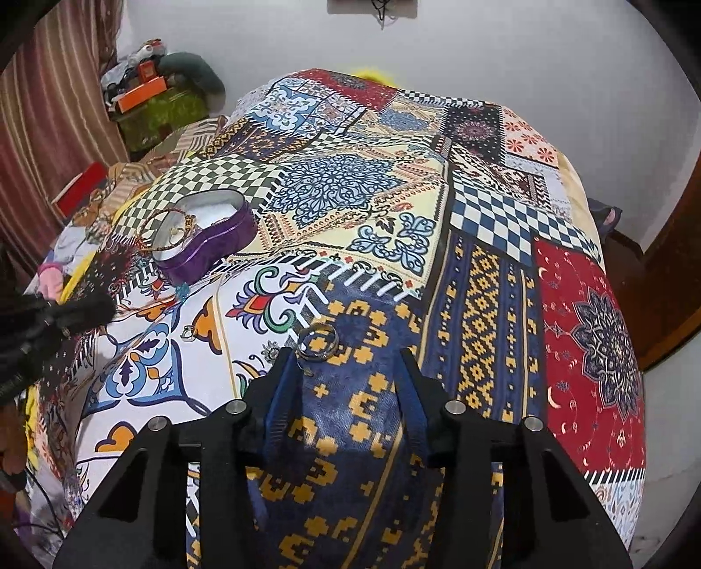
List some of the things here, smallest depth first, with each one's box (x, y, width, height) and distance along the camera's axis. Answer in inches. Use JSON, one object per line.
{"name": "small silver ring", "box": [296, 323, 43, 39], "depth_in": 5.3}
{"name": "small silver ring", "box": [180, 325, 16, 17], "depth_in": 5.6}
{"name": "green box", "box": [113, 87, 96, 65], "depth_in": 39.5}

